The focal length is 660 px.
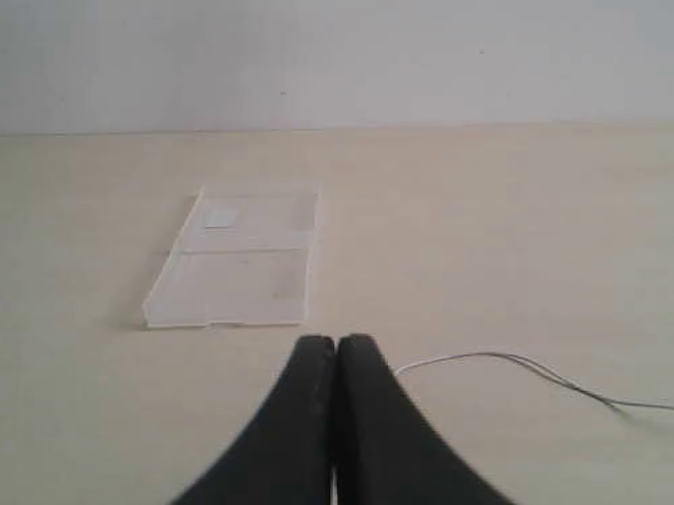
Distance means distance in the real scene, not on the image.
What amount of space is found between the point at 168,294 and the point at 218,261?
1.96 inches

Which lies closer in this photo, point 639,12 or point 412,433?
point 412,433

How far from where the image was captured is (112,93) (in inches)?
28.76

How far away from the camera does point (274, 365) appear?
41.5 centimetres

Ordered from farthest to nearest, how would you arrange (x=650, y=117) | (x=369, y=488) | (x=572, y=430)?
1. (x=650, y=117)
2. (x=572, y=430)
3. (x=369, y=488)

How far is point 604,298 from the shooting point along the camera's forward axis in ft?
1.473

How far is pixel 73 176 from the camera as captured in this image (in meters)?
0.663

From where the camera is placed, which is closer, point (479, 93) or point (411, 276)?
point (411, 276)

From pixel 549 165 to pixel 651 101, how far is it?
6.25 inches

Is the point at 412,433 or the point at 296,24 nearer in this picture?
the point at 412,433

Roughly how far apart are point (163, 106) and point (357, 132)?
0.222 m

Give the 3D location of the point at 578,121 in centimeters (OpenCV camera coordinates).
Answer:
(25.4, -13.8, 69.3)

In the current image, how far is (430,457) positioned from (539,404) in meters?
0.318

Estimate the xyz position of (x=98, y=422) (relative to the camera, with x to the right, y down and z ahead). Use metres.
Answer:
(-0.136, 0.096, 0.388)

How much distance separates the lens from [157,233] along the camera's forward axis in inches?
22.01

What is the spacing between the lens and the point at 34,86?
0.736 metres

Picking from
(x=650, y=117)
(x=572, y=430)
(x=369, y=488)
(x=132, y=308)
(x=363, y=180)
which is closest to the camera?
(x=369, y=488)

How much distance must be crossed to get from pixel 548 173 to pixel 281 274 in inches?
10.65

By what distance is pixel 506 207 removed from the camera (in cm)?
55.5

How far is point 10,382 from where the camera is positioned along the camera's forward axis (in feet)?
1.385

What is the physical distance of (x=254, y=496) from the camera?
0.072m

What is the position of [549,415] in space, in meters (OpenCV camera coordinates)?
(0.115, 0.088, 0.370)

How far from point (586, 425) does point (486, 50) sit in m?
0.419
